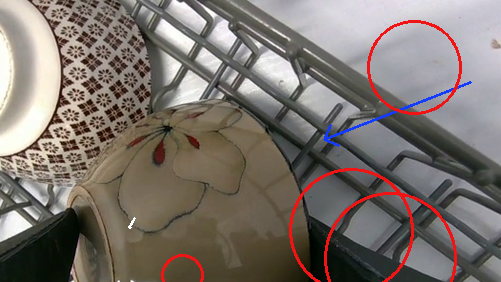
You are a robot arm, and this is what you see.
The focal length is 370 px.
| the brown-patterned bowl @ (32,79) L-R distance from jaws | 69 mm to the left |
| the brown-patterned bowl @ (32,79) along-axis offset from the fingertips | 54 mm |
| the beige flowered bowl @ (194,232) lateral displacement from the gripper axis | 4 mm to the right |
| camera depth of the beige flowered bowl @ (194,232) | 110 mm |
